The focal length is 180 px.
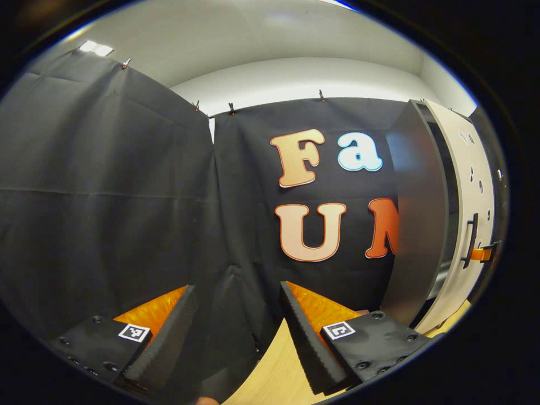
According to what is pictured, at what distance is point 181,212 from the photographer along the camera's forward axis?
2.094ft

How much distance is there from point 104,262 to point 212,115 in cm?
114.8

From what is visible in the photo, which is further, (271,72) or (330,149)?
(271,72)

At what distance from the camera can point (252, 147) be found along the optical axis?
961mm

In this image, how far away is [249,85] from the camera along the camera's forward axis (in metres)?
1.55

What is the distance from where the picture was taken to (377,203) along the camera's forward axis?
0.75 m

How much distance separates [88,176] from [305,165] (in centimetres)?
89.1

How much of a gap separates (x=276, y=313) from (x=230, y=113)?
148.3 cm

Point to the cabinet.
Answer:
(412, 214)

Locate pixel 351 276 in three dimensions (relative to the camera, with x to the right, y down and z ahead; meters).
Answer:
(0.429, 0.410, 0.772)

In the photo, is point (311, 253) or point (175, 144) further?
point (311, 253)

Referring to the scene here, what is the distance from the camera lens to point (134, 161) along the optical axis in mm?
428

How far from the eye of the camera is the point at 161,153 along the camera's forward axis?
0.55 metres

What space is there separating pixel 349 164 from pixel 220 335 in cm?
118.2

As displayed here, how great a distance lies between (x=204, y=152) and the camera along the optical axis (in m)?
0.88

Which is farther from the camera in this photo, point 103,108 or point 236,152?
point 236,152

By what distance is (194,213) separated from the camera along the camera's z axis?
0.72 metres

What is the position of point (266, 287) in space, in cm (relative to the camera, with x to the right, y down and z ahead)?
(-0.2, 55.0, 93.3)
